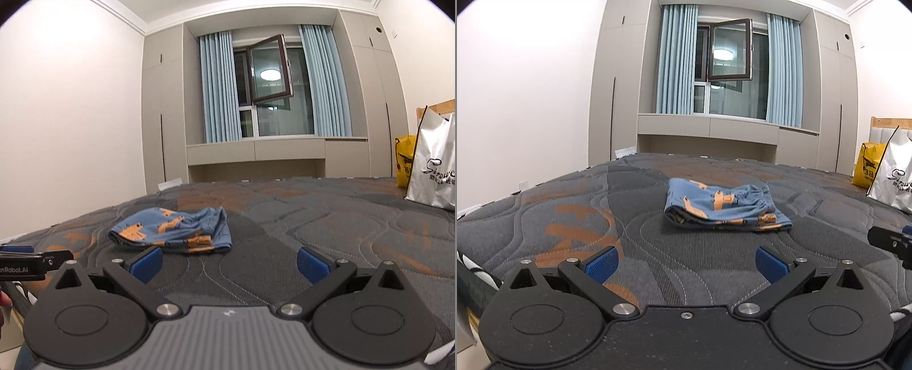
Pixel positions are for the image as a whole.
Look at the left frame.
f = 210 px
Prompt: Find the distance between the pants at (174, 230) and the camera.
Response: 39.8 cm

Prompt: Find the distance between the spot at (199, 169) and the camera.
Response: 234.1 cm

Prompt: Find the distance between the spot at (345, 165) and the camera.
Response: 178.4 cm

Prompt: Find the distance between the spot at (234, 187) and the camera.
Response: 122.4 cm

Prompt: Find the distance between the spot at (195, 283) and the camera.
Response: 26.8 cm

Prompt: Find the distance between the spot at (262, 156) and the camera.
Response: 195.4 cm

